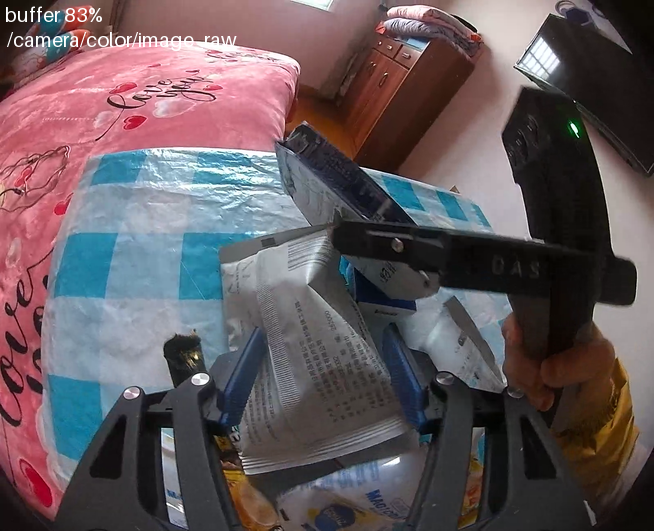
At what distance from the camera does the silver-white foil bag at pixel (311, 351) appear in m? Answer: 0.106 metres
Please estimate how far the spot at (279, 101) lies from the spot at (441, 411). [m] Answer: 0.753 metres
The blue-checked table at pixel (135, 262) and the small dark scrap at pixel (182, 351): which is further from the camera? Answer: The blue-checked table
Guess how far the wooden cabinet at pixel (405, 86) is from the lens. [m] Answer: 1.012 metres
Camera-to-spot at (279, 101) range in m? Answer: 0.589 metres
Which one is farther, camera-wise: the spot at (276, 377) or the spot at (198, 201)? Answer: The spot at (198, 201)
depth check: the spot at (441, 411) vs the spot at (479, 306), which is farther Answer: The spot at (479, 306)
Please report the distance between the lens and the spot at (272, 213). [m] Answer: 0.211 metres
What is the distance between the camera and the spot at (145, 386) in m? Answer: 0.107 metres
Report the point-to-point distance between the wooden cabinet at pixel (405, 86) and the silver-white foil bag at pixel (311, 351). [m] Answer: 1.406 metres
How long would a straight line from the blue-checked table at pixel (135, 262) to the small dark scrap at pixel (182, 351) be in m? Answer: 0.082 metres
